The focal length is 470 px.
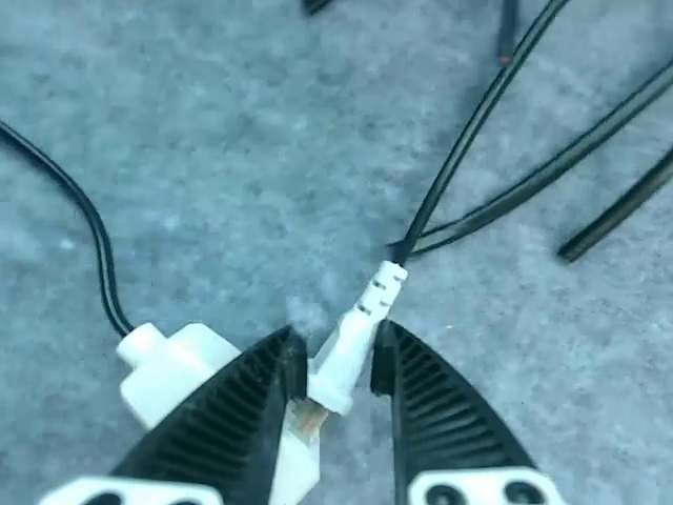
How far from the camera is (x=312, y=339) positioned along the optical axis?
0.133 meters

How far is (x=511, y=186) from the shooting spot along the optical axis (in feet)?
0.436

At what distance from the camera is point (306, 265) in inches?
5.22

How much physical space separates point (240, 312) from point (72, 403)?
5.4 centimetres

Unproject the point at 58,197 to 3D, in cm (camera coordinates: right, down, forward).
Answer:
(-8.0, -1.6, 13.1)

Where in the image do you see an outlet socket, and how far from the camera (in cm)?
[174, 368], 11.9 cm

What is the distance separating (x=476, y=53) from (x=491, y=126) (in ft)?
0.067

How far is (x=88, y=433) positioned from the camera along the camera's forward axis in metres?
0.134

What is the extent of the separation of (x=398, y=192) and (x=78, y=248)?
90mm

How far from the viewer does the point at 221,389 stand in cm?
9.9

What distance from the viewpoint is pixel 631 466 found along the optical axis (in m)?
0.136

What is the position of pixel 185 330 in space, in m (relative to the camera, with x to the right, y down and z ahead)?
(-0.043, 0.021, 0.127)

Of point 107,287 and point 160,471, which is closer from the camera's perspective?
point 160,471

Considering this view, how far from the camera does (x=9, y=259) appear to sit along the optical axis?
0.132m

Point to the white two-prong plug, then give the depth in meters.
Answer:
(363, 305), 0.128 meters

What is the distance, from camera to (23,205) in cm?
13.1

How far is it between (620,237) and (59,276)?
0.515 ft
